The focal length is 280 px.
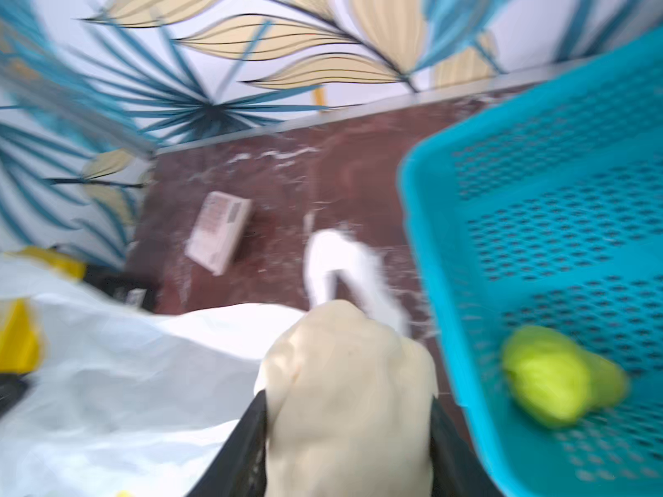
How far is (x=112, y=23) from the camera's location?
1.302 ft

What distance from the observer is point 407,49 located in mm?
354

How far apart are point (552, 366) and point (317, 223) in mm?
307

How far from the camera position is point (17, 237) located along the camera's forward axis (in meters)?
0.55

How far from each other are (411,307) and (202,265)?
0.38 m

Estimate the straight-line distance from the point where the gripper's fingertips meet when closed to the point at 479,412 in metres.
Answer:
0.14

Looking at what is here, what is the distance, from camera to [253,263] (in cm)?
45.7

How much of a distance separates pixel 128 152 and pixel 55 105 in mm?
148

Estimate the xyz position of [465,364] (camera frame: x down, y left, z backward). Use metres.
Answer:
(0.077, -0.096, -0.197)

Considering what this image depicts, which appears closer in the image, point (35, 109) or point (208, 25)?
point (208, 25)

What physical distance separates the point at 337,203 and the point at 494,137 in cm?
21.8

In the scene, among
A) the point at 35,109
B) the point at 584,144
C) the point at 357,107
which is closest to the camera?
the point at 584,144

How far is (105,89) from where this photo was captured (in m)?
0.54

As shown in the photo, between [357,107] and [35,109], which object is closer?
[357,107]

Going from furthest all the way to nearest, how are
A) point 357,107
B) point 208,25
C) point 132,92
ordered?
point 132,92, point 357,107, point 208,25

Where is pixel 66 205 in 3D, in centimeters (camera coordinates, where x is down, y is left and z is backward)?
(-8.5, 56.0, -61.0)

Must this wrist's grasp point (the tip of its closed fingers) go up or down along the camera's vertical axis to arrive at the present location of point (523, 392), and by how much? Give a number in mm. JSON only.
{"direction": "down", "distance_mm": 55}

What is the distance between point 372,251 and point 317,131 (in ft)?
0.72

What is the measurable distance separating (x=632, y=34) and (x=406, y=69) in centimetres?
24.3

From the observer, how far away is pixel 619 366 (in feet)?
0.73

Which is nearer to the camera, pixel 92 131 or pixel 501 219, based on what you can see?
pixel 501 219

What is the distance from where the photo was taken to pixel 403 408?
7.6cm

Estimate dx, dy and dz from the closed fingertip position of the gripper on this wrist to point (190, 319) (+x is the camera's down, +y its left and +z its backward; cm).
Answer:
(0.5, 12.1, -14.1)

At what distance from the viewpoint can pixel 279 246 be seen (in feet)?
1.45

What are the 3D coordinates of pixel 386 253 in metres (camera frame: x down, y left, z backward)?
(0.006, -0.071, -0.357)

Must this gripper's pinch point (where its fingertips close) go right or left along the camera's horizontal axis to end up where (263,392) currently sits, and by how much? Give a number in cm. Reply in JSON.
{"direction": "left", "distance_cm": 2.3}

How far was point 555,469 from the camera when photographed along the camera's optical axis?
174 mm
